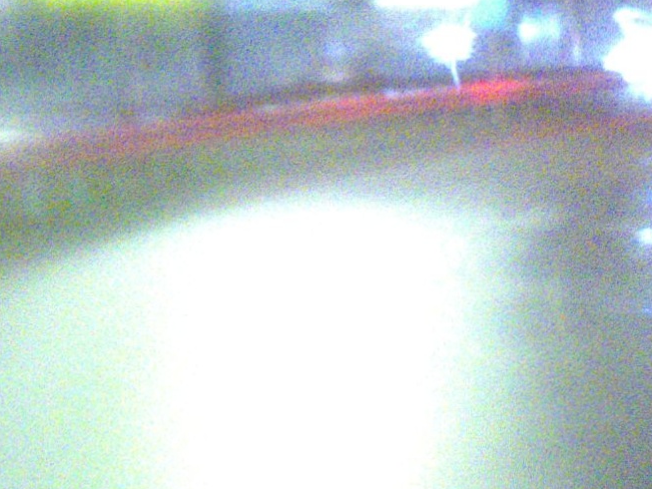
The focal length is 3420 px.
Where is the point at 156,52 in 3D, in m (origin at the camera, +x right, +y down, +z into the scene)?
(-2.28, -2.56, 46.00)

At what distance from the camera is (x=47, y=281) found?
45.9 meters

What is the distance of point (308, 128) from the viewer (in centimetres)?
4606

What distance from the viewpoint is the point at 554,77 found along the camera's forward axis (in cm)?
5934

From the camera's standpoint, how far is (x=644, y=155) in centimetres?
5941

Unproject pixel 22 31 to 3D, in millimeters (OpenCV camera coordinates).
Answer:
(-4116, -2883, 46312)

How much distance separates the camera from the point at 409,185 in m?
46.0

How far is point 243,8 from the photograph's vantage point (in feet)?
150

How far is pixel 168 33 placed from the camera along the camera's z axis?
1812 inches

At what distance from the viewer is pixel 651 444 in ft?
46.6

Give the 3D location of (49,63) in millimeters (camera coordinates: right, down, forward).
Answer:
(-3729, -2428, 46012)

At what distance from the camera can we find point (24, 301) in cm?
4614
